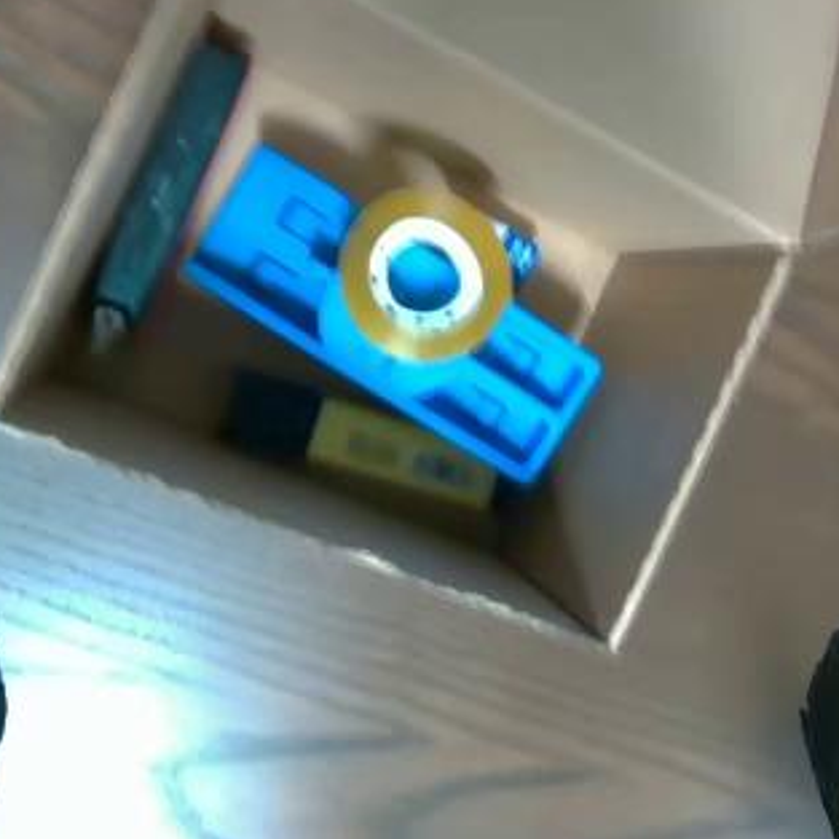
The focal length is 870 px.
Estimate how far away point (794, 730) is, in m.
0.407
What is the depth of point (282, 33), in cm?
26.9
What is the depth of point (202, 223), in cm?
31.2
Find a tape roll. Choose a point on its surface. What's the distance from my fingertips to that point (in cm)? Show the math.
Where the fingertips would meet: pixel (387, 674), depth ≈ 9.5 cm
Tape roll: pixel (424, 226), depth ≈ 27.4 cm
Forward = object depth − fingertip depth = 27.4 − 9.5 = 17.9 cm
Right of the fingertips ≈ 1.0 cm
Down from the fingertips ≈ -7.8 cm
Total distance = √(forward² + right² + down²) = √(17.9² + 1.0² + (-7.8)²) = 19.6 cm
